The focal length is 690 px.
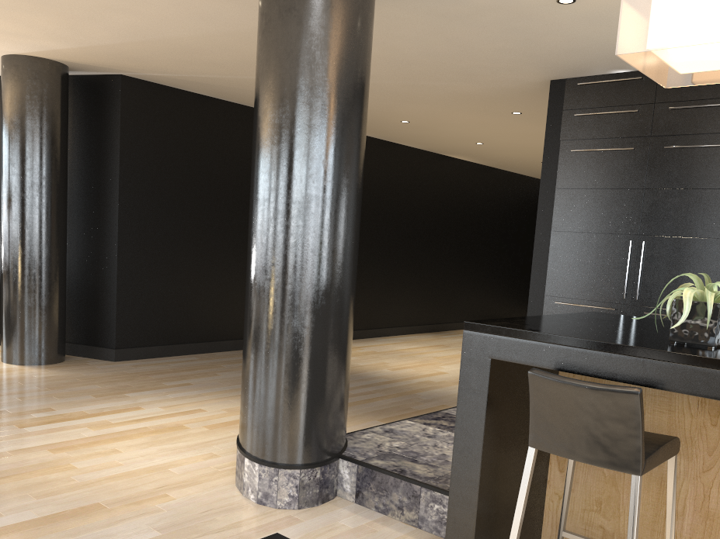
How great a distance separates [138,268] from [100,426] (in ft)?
8.67

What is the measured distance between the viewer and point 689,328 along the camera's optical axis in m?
2.22

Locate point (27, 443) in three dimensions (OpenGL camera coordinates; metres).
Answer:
(-1.99, -1.04, -4.05)

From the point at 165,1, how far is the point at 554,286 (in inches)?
139

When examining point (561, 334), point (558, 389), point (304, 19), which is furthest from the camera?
point (304, 19)

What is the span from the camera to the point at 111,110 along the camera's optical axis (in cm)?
666

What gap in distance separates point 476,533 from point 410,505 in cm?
76

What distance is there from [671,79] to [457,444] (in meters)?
1.73

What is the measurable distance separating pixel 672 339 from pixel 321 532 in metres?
1.74

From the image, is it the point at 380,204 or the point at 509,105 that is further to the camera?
the point at 380,204

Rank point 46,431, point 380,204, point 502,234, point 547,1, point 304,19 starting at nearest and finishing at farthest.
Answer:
point 304,19 → point 547,1 → point 46,431 → point 380,204 → point 502,234

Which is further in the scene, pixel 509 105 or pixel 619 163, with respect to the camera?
pixel 509 105

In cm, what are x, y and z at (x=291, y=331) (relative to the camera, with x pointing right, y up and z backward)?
(-33, -30, -327)

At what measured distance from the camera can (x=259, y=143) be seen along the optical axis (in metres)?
3.39

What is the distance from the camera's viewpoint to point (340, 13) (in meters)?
3.25

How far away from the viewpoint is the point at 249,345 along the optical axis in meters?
3.44

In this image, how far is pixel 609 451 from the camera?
2083 mm

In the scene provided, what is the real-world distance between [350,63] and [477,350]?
1.58 metres

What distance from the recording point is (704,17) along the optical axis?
7.52ft

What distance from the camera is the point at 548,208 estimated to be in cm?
566

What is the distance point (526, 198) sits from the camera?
12691 millimetres

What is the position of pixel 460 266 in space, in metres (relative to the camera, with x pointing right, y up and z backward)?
(1.63, 0.04, -11.22)

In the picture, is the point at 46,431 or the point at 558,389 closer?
the point at 558,389
